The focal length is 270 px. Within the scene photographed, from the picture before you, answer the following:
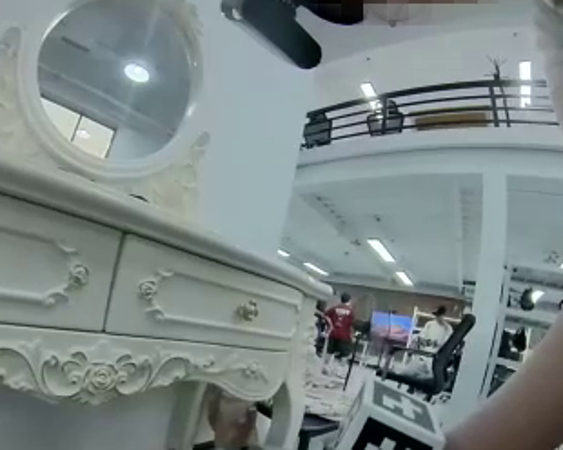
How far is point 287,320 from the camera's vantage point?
49.1 centimetres

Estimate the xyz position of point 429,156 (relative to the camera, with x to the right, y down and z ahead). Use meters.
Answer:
(1.466, -0.729, 2.745)

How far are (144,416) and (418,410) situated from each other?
841mm

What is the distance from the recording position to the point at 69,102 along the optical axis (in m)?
0.582

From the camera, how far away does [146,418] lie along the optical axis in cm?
64.2

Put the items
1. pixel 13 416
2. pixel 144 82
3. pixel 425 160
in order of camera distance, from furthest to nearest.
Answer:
pixel 425 160 > pixel 144 82 > pixel 13 416

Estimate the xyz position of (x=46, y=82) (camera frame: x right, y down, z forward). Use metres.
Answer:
(-0.541, -0.397, 0.533)

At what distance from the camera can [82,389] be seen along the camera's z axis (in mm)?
212

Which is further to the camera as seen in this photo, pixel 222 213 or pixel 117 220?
pixel 222 213

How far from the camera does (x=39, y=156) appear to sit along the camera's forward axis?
48.0 centimetres

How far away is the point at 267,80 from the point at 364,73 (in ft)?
11.347

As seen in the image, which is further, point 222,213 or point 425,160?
point 425,160

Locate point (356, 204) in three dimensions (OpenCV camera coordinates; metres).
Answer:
(1.066, -0.316, 4.025)

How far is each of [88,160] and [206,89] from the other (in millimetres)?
463

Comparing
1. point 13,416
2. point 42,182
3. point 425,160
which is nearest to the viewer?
point 42,182

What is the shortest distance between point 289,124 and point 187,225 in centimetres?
106.9

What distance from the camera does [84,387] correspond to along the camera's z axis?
21.3cm

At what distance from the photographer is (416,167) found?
2811 millimetres

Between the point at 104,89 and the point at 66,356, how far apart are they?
28.66 inches

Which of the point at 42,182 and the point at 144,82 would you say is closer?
the point at 42,182

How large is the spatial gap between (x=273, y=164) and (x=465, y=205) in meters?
3.000

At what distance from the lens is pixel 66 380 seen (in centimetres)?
20.1

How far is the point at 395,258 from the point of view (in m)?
5.264
